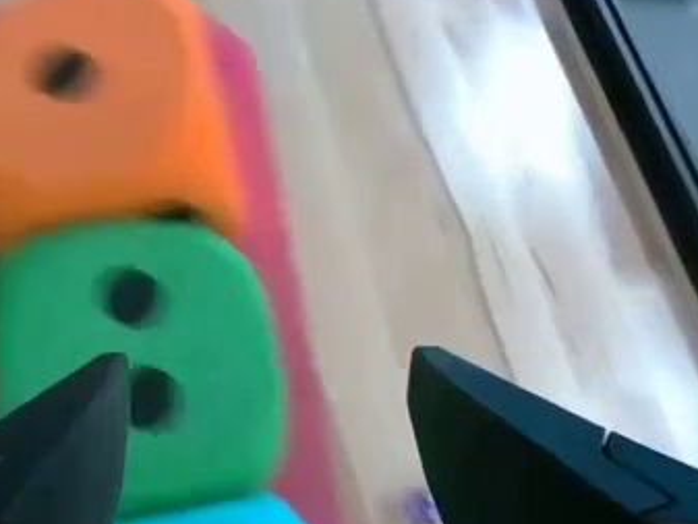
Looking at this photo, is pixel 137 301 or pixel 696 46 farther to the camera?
pixel 696 46

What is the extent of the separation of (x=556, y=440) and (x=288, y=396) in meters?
0.20

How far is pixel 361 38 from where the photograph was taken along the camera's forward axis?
36.8cm

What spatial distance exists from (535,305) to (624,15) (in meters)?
0.21

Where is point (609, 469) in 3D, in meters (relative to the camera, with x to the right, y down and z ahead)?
(0.025, 0.021, 0.072)

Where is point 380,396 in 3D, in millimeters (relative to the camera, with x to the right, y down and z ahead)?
(12, 56, 286)

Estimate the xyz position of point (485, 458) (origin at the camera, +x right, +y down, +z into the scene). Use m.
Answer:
(0.016, 0.024, 0.087)

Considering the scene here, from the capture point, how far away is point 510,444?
0.08m

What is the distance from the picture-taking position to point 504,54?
0.41 metres

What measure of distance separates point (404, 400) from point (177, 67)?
16.8 centimetres

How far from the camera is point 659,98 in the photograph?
419mm

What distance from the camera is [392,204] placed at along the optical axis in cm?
33.0

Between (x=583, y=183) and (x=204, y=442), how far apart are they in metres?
0.29

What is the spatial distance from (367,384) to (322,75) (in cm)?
15.8

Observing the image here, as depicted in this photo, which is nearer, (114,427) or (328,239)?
(114,427)

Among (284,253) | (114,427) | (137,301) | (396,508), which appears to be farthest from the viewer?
(284,253)

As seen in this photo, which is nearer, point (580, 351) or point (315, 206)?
point (315, 206)

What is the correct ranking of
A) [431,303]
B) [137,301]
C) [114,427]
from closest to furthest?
[114,427] → [137,301] → [431,303]

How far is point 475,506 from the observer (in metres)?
0.09

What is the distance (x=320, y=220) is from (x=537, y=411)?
0.749 feet

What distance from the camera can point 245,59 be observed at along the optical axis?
330 mm

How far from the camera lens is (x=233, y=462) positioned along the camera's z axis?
0.554ft

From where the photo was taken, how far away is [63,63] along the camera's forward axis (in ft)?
0.60
